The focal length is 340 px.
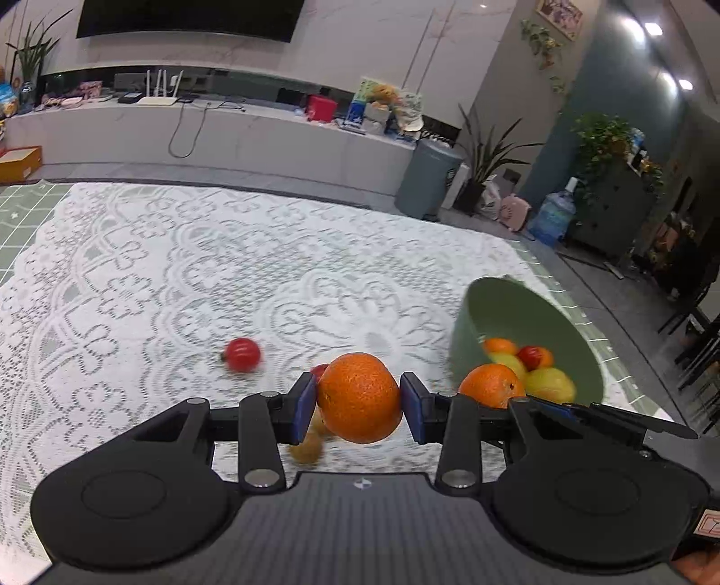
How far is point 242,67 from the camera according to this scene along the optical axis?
138.4 centimetres

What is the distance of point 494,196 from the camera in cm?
212.5

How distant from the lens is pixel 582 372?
1.112 ft

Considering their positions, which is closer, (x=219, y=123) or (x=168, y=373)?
(x=168, y=373)

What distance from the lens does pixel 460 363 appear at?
0.31m

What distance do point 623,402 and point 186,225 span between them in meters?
0.74

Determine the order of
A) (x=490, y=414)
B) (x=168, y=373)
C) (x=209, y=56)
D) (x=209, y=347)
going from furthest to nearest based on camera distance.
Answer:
(x=209, y=56), (x=209, y=347), (x=168, y=373), (x=490, y=414)

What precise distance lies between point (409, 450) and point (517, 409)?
204 millimetres

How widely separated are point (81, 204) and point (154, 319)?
0.29 metres

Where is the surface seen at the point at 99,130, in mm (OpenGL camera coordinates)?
(-1308, 849, -1125)

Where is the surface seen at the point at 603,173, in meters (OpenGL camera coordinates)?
(2.018, 1.057, -2.113)

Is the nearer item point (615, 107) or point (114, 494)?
point (114, 494)

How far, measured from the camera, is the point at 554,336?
1.270 ft

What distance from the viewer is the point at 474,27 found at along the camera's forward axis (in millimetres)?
1462

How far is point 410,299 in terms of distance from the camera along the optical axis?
0.44m

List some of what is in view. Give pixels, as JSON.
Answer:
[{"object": "white lace-covered table", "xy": [135, 270]}]

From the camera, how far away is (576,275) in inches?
84.72

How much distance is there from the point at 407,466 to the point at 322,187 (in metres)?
1.63
